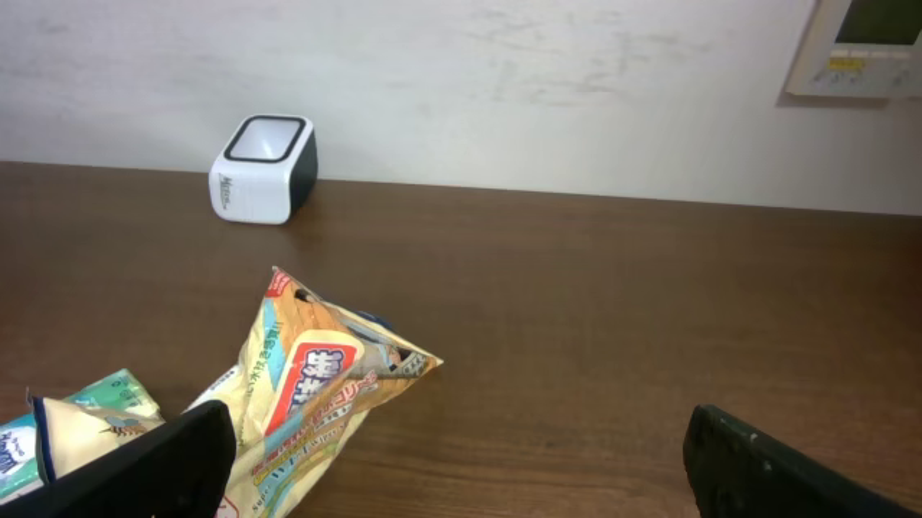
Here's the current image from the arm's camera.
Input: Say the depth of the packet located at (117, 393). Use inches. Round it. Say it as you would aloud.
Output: Eleven inches
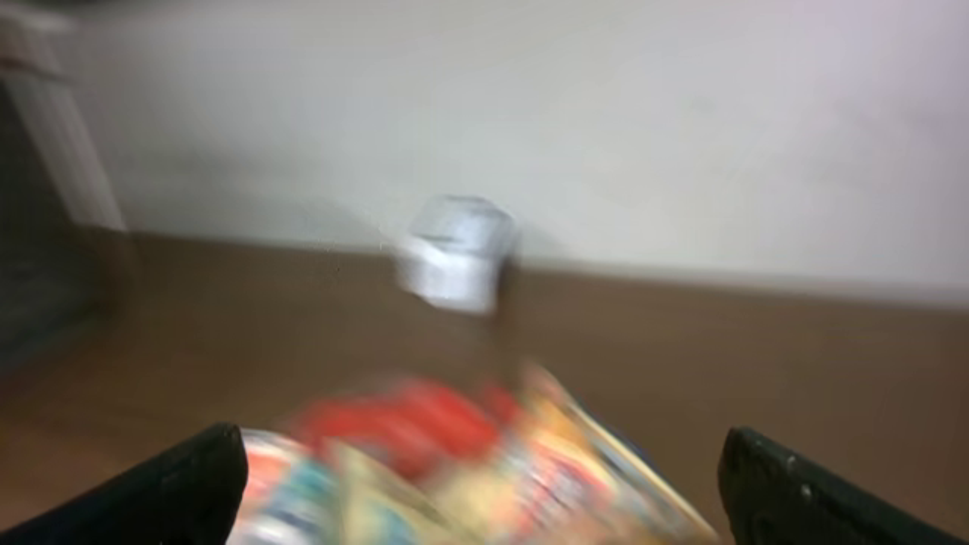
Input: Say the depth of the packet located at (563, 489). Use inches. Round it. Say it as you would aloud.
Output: Ten inches
